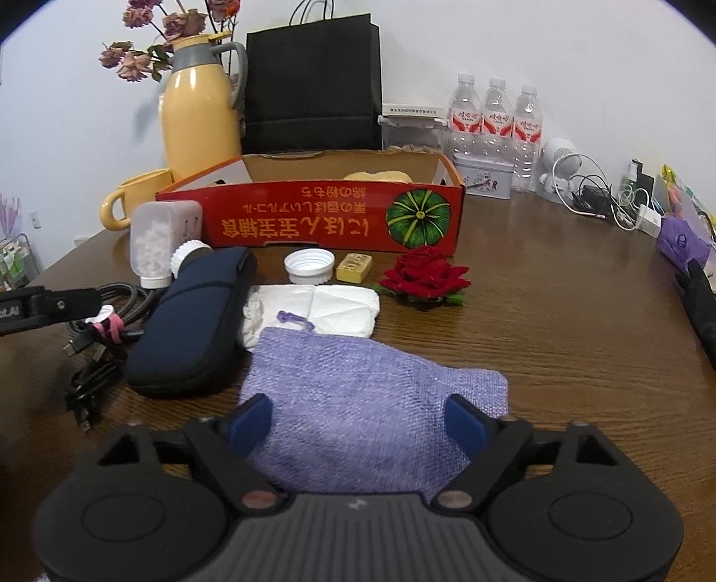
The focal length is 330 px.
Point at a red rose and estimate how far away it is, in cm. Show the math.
Position in the image: (421, 273)
Edge pixels: (396, 260), (455, 292)
Span in pixels = sqrt((455 - 396)**2 + (292 - 260)**2) = 67 px
Real span ~ 5.0 cm
Distance = focal length * real span / span in pixels = 330 * 5.0 / 67 = 24.6 cm
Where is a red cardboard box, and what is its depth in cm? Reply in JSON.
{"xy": [257, 201], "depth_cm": 29.8}
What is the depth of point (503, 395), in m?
0.148
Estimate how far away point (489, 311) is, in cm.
23.9
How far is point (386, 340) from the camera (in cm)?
21.2
